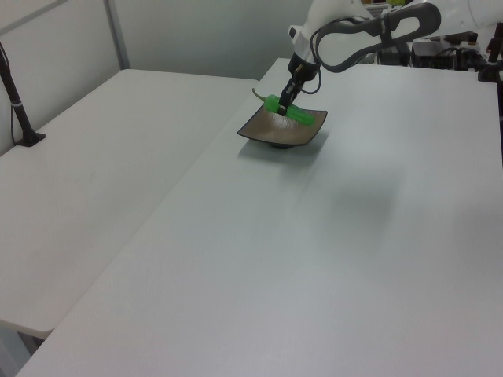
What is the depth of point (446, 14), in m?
0.90
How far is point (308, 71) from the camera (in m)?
1.18
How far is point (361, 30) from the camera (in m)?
0.96
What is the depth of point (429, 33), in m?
0.92
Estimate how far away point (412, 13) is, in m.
0.91
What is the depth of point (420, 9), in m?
0.90
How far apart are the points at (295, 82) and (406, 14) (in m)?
0.35
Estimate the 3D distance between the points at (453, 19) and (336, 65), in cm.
23.6
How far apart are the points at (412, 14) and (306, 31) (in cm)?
27.8
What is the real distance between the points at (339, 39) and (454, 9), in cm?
22.0
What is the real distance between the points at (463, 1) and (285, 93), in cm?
45.5
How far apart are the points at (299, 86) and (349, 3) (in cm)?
24.4
